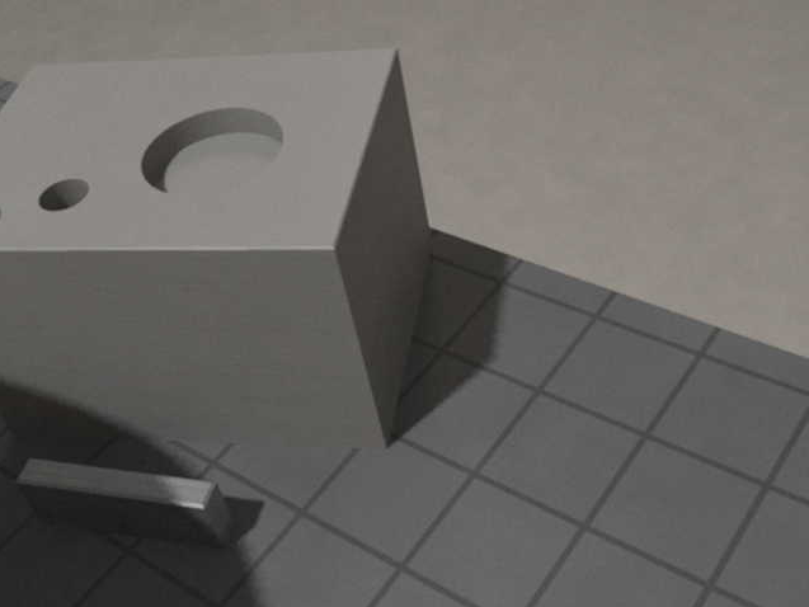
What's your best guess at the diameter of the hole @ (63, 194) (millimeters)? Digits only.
14
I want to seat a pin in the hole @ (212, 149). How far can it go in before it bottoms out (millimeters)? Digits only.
8
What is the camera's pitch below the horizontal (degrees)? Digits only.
43
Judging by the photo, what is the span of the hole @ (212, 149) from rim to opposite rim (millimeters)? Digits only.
39
